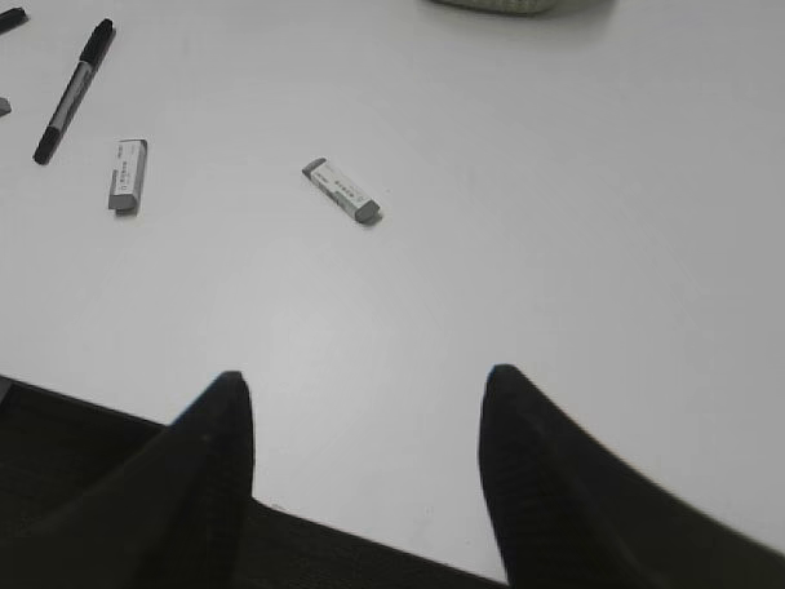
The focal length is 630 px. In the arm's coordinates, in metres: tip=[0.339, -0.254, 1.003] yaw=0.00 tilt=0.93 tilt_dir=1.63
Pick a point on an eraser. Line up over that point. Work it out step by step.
Eraser: pixel (132, 154)
Where the gripper would land: (399, 552)
Error right in the image ≈ -0.170 m
Error up in the image ≈ 0.251 m
Image right, in the arm's axes = (cos(yaw), sin(yaw)) = (cos(0.00), sin(0.00)) = (1.000, 0.000)
Image up, in the arm's axes = (-sin(yaw), cos(yaw)) = (0.000, 1.000)
Move = error right × image right + error up × image up = -0.170 × (1.000, 0.000) + 0.251 × (0.000, 1.000) = (-0.170, 0.251) m
Target = tip + move = (0.339, -0.254) + (-0.170, 0.251) = (0.169, -0.003) m
Distance to move = √((-0.170)² + 0.251²) = 0.303 m
Lined up before moving (within 0.02 m)? 0.303 ≥ 0.02, so no
